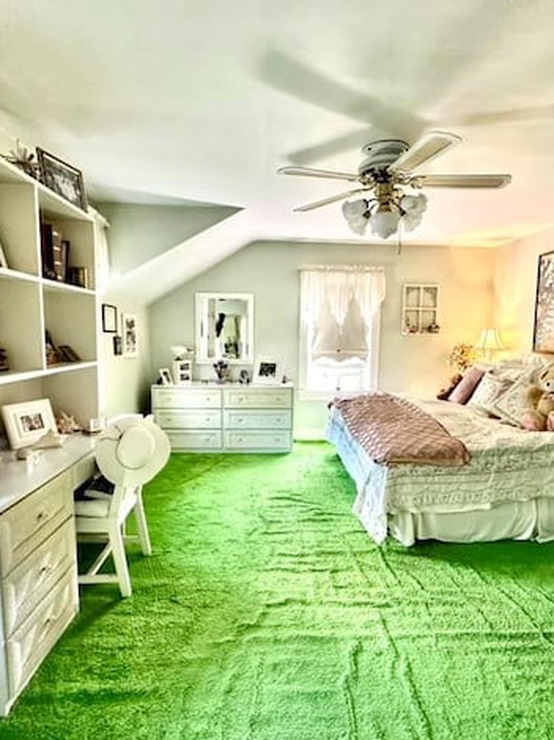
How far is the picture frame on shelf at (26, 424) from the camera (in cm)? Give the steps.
Edges: (5, 429), (54, 415)
Actual size ≈ 24.4 cm
Size in the image = √((54 − 5)² + (429 − 415)²) = 51 px
Focal length ≈ 430 px
Depth = focal length × actual size / size in the image = 430 × 24.4 / 51 = 205.7 cm
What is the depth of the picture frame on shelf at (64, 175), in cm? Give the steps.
Edges: (36, 148), (86, 211)
Actual size ≈ 37.5 cm
Size in the image = √((86 − 36)² + (211 − 148)²) = 80 px
Depth = focal length × actual size / size in the image = 430 × 37.5 / 80 = 201.6 cm
